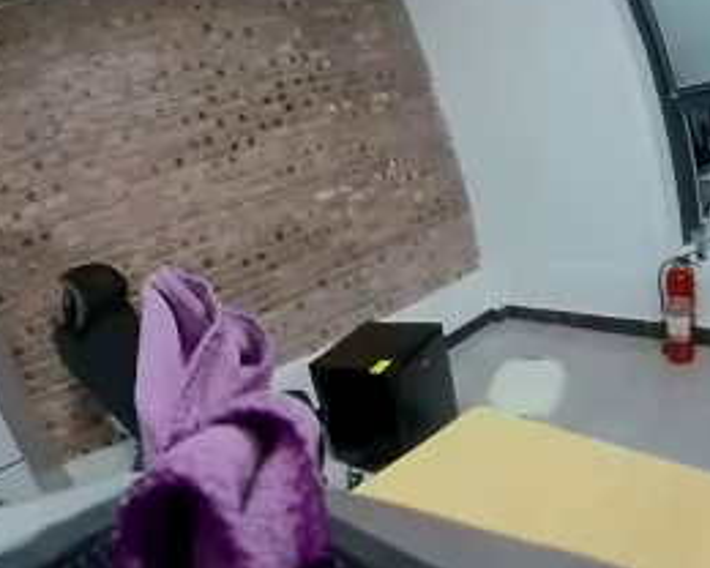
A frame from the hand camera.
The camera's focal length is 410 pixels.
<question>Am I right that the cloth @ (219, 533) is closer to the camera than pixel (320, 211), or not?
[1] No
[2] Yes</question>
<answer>[2] Yes</answer>
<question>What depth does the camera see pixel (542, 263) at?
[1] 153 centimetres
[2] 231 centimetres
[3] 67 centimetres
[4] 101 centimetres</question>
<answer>[2] 231 centimetres</answer>
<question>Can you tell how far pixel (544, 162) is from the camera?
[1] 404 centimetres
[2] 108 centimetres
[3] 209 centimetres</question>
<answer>[3] 209 centimetres</answer>
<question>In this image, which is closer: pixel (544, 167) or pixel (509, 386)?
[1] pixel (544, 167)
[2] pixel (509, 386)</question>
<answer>[2] pixel (509, 386)</answer>
